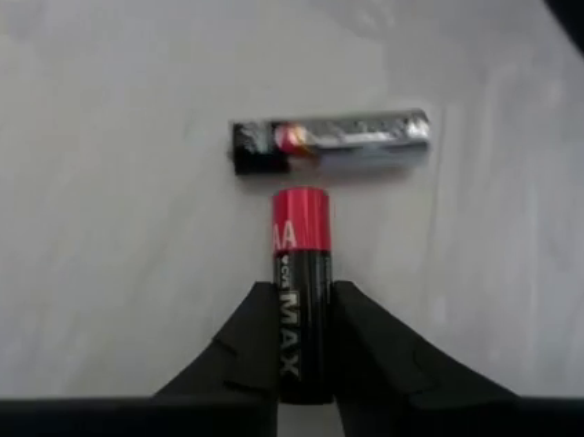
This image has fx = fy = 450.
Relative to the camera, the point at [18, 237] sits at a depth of 0.108 metres.
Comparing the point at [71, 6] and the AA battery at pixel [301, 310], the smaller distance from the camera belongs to the AA battery at pixel [301, 310].
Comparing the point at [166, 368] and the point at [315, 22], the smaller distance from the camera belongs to the point at [166, 368].
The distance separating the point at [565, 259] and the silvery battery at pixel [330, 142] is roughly 0.065 metres.
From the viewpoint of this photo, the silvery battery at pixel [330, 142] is 0.106 metres away.
